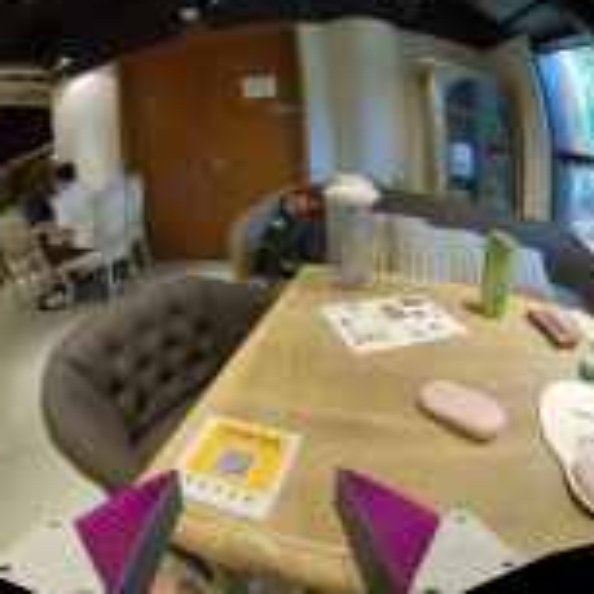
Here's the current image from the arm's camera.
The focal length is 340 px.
**What depth would a depth sensor at the camera report for the QR code @ 242,460? A rough figure will do.**
278mm, roughly.

**How far away does the grey jug @ 347,231 sit from the point where this was shot? A rough figure will do.**
Depth: 588mm.

**Depth of pixel 83,91 from the viewer? A rough figure will do.**
About 2747mm from the camera.

